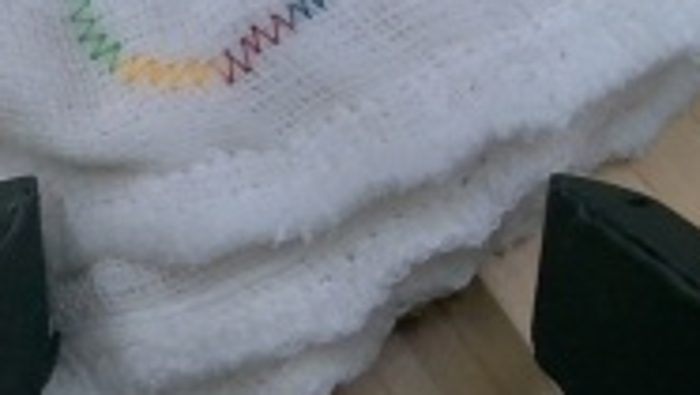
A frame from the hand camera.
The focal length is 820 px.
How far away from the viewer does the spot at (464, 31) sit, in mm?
Roughly 111 mm.

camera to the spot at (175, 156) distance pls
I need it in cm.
Somewhere near 8.8 cm.

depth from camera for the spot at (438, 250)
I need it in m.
0.103 m from the camera.

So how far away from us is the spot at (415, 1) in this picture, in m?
I'd say 0.110 m.

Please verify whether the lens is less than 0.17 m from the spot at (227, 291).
yes

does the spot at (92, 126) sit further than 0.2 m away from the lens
no

